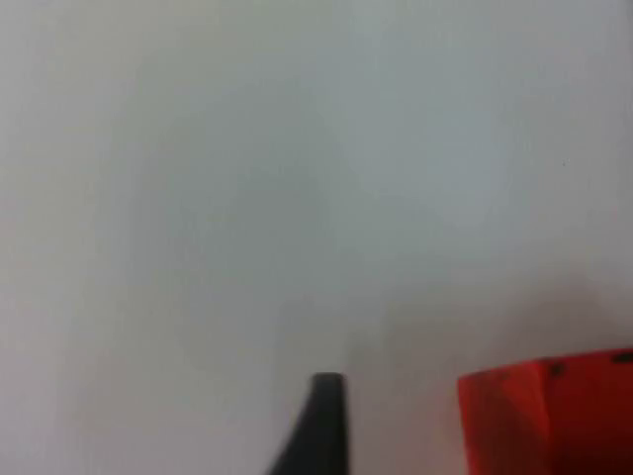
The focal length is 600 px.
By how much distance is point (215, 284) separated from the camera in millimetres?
149

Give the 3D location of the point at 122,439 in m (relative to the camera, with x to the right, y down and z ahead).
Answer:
(-0.045, 0.043, 0.138)

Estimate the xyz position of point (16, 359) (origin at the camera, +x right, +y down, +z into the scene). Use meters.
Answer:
(-0.071, 0.026, 0.142)

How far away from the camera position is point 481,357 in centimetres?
14.6

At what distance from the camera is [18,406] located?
0.14m

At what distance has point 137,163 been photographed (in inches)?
6.17

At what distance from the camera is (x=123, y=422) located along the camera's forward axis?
13.9 cm

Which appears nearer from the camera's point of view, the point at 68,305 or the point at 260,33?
the point at 68,305

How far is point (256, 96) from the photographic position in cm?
16.4

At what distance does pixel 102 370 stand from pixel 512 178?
113 mm

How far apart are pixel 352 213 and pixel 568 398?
0.07 m

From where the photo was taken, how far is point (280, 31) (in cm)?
16.9

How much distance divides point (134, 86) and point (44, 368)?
0.248 ft

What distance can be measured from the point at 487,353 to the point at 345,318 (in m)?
0.04

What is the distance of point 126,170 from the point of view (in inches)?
6.15

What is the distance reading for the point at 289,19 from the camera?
0.560 ft

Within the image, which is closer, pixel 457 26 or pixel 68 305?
pixel 68 305

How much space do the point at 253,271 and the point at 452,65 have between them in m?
0.08

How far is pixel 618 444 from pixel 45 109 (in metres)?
0.15

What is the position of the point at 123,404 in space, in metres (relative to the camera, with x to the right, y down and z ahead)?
(-0.045, 0.036, 0.140)
